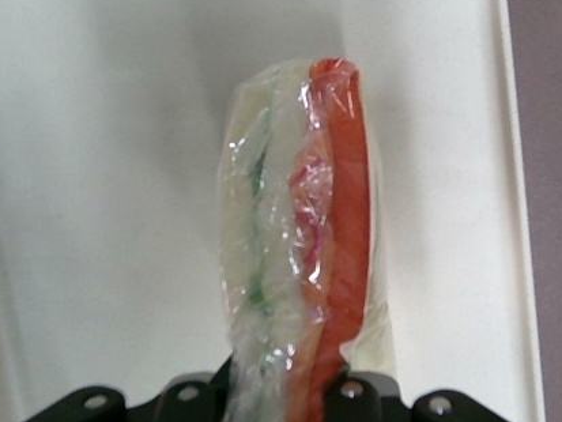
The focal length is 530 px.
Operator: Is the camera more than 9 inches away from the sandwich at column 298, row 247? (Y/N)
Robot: N
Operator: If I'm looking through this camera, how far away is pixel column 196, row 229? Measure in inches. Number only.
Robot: 9.9
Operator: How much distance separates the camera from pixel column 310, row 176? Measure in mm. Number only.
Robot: 131
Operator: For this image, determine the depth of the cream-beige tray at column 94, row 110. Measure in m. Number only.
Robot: 0.249
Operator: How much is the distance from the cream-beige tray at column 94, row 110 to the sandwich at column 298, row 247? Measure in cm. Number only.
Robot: 16.1
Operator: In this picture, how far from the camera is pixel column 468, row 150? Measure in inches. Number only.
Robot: 8.6
